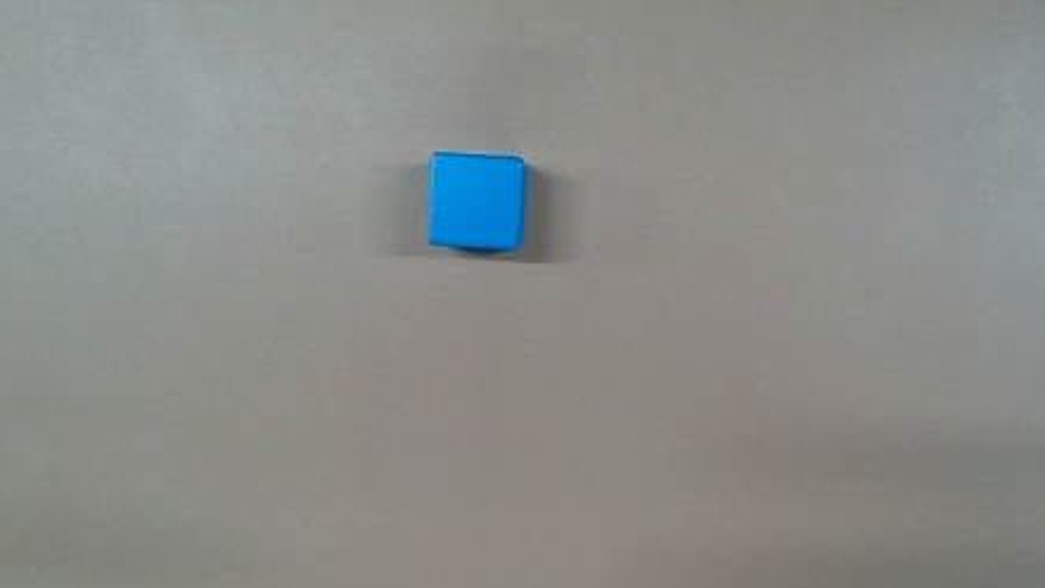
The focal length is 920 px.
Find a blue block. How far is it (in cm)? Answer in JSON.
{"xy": [475, 188], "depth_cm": 48.7}
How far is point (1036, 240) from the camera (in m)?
0.541
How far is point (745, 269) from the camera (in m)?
0.546
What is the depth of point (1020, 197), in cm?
53.6
